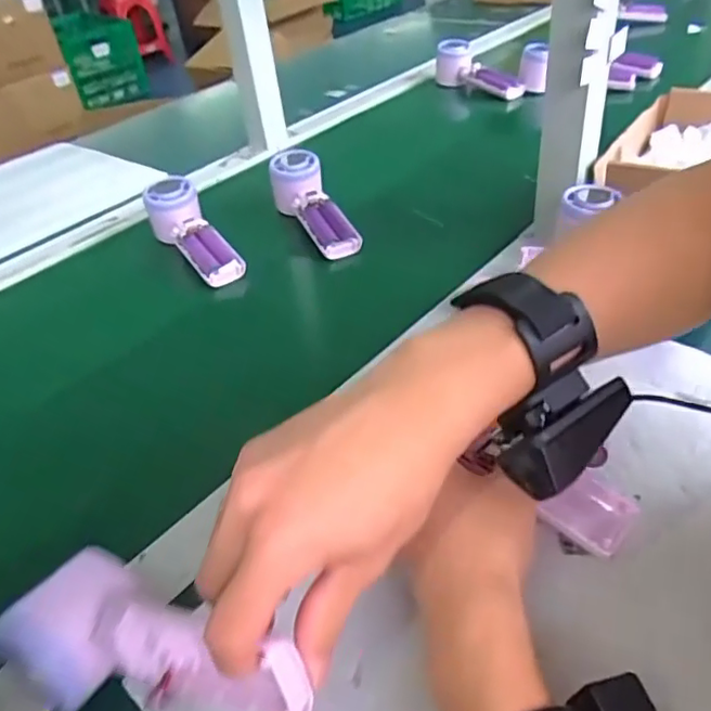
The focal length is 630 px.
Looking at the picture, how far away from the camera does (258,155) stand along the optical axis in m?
0.832

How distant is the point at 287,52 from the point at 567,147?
55.58 inches

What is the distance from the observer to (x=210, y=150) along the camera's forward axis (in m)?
1.117

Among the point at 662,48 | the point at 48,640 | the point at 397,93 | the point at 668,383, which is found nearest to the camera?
the point at 48,640

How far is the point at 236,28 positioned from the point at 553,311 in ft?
2.241

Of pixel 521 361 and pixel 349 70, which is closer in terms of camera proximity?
pixel 521 361

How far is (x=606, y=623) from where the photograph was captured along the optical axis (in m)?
0.302

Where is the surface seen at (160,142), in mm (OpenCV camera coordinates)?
(-336, -368, 1080)

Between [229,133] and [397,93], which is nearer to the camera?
[397,93]

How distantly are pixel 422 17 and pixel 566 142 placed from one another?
95.9 cm

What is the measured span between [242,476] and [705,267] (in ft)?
0.773

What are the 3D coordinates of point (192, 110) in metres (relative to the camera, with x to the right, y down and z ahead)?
(-0.282, -0.425, 1.081)

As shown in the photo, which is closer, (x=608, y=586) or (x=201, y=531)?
(x=608, y=586)

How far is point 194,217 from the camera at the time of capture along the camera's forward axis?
656 mm

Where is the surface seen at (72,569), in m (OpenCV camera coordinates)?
(-0.142, 0.107, 0.314)

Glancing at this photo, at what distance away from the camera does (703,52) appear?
1380 mm

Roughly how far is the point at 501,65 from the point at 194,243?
884mm

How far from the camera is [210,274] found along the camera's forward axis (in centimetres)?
60.4

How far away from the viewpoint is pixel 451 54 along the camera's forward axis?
97.5 cm

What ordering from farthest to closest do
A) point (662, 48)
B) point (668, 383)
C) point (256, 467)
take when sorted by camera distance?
point (662, 48)
point (668, 383)
point (256, 467)

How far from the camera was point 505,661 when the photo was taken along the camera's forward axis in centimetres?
24.2

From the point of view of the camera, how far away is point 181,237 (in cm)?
64.3

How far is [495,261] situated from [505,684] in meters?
0.414
